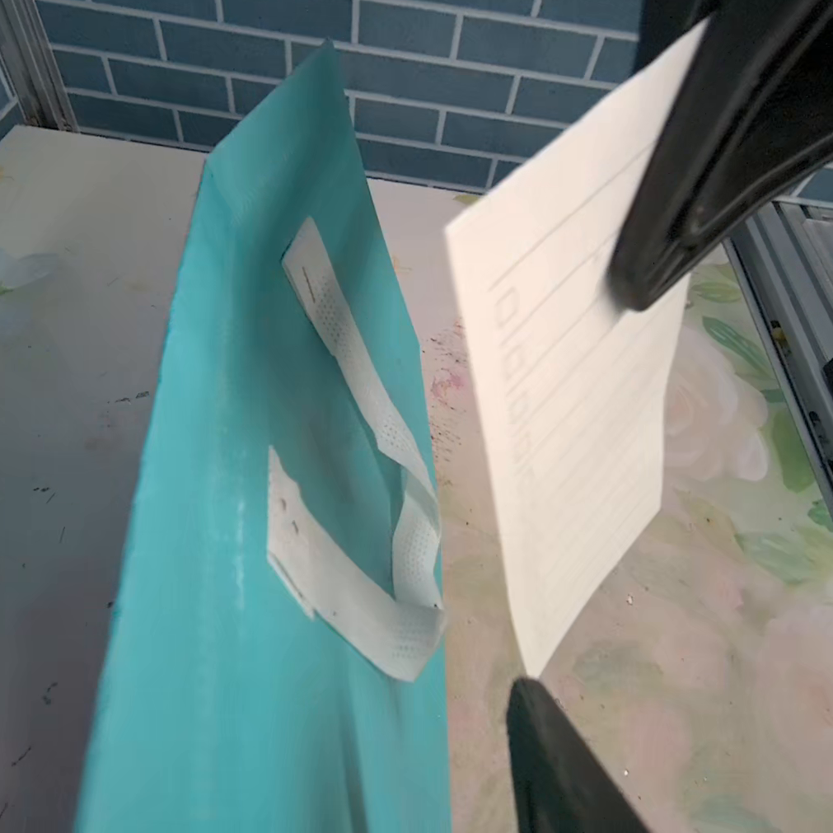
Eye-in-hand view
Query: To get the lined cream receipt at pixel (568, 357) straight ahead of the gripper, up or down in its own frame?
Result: up
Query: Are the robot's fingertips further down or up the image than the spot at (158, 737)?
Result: up
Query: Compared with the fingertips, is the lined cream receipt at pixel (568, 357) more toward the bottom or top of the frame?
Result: top
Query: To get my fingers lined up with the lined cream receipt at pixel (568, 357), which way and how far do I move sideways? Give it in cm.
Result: right: 3.4
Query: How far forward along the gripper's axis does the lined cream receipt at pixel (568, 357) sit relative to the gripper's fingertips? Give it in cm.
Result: 3.0
